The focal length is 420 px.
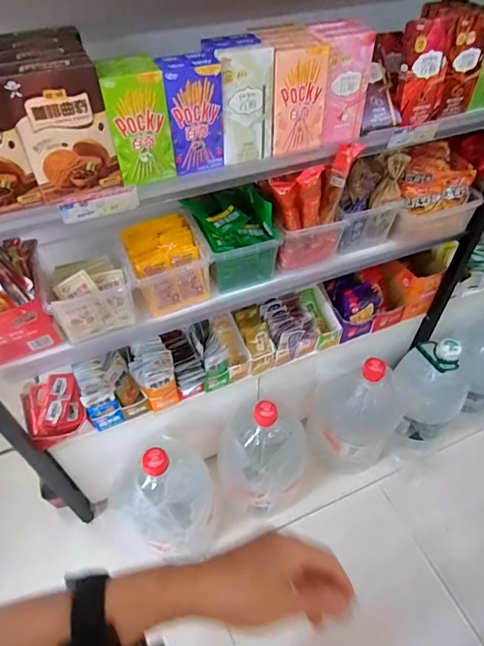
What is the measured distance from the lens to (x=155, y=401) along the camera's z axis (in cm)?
104.1

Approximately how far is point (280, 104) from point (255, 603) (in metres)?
0.639

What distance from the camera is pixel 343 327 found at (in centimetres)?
115.6

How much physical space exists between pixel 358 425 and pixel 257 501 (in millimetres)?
364

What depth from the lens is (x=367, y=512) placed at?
130.7 cm

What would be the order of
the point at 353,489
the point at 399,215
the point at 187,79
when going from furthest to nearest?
the point at 353,489, the point at 399,215, the point at 187,79

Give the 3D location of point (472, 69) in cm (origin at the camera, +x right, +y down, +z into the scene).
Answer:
(41.0, -45.1, 74.9)

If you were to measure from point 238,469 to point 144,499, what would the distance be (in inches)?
10.23

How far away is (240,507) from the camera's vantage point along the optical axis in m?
1.201

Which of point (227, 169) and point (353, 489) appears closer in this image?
point (227, 169)

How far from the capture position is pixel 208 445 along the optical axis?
4.282ft

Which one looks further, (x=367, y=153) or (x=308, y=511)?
(x=308, y=511)

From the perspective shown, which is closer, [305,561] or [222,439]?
[305,561]

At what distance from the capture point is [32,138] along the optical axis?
544 mm

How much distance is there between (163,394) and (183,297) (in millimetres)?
286

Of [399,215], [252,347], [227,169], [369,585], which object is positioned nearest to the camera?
[227,169]

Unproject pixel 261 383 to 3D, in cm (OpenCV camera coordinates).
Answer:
(5.9, 17.9, 124.8)

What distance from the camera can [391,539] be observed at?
4.143 feet

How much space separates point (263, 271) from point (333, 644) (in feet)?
3.366

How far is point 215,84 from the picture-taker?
58.8 centimetres

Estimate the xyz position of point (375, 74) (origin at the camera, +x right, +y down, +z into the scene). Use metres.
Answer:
(0.234, -0.434, 0.737)

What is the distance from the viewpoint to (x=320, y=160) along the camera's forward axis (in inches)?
29.48

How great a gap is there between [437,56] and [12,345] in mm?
893
